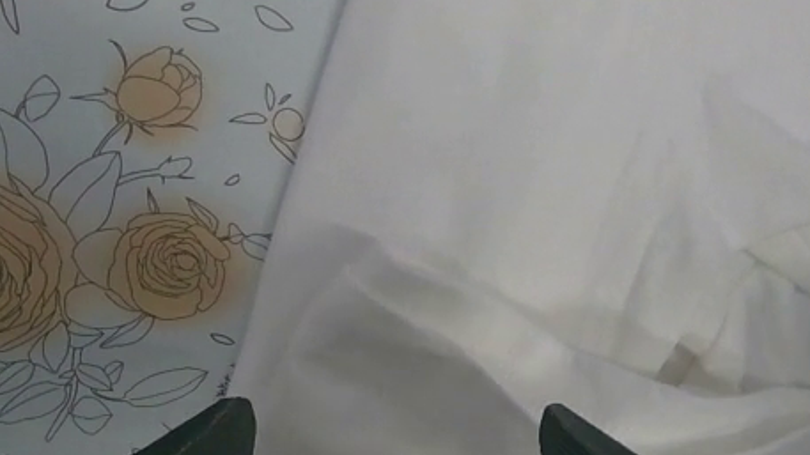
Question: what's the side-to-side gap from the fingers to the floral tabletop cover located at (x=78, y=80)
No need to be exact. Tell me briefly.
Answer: Probably 3 inches left.

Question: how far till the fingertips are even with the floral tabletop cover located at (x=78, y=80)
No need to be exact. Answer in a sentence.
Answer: That'd be 2 inches.

